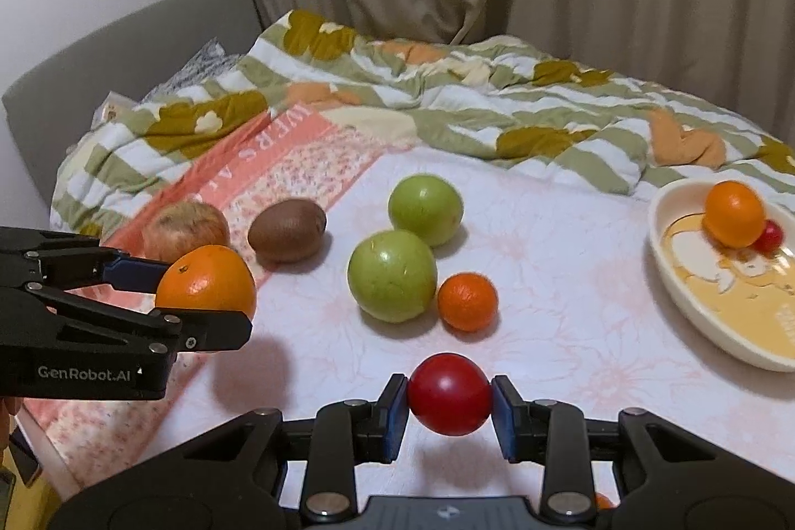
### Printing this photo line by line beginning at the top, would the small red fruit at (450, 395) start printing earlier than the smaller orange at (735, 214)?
no

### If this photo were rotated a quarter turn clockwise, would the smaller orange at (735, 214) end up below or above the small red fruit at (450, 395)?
below

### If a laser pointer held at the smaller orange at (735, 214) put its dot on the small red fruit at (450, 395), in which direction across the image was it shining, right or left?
left

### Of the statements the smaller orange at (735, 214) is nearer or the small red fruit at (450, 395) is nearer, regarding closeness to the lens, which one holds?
the small red fruit is nearer

